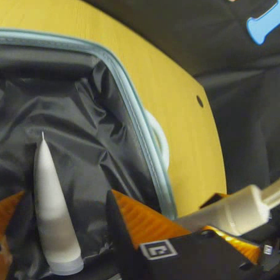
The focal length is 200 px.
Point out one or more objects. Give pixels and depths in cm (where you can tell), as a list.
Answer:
- white tube [55,216]
- suitcase [25,37]: 14.0 cm

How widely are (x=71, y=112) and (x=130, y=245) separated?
203 mm

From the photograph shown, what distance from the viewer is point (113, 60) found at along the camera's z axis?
0.797 feet

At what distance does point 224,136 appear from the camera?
2.821ft

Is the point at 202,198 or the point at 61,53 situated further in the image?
the point at 202,198

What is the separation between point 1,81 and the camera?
0.165 metres

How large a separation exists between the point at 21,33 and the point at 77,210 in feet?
0.742

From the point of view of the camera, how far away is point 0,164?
15.3 centimetres

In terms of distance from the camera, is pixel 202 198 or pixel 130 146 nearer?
pixel 130 146

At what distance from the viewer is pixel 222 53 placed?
0.658 meters

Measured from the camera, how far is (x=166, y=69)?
60.5 cm

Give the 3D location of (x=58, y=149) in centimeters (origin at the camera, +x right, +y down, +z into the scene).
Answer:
(-9.3, 1.4, 21.3)

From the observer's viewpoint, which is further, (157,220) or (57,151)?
(57,151)

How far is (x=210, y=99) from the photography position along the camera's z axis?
33.92 inches

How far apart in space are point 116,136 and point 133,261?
19.6 cm

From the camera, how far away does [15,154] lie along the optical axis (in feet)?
0.555

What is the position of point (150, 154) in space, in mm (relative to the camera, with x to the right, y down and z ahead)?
(14, 21, 245)

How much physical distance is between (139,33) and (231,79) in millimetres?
530
